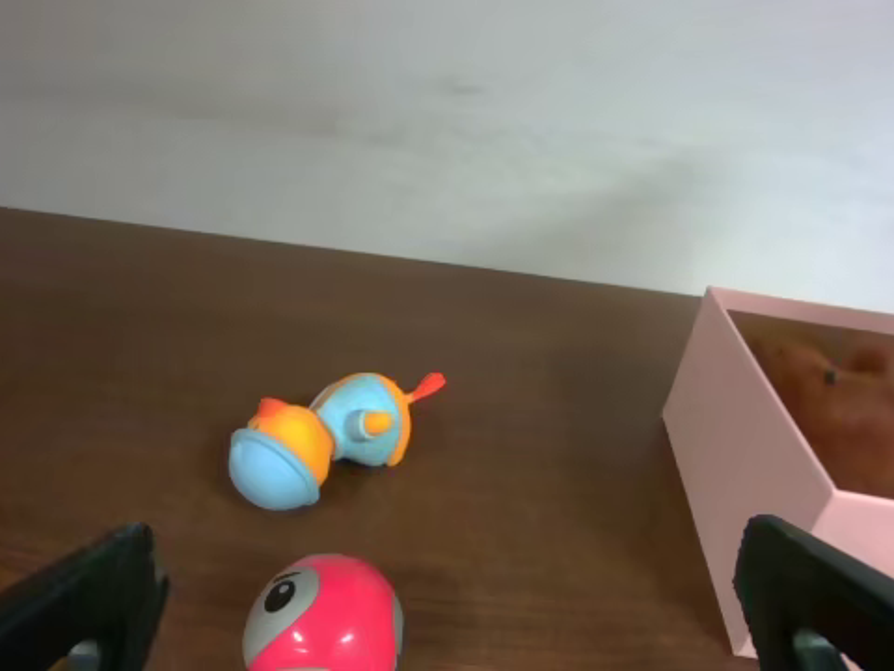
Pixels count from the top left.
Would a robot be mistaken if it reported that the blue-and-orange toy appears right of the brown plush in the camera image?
yes
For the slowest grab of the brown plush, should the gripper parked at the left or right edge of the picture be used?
left
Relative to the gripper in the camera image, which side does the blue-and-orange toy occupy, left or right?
left
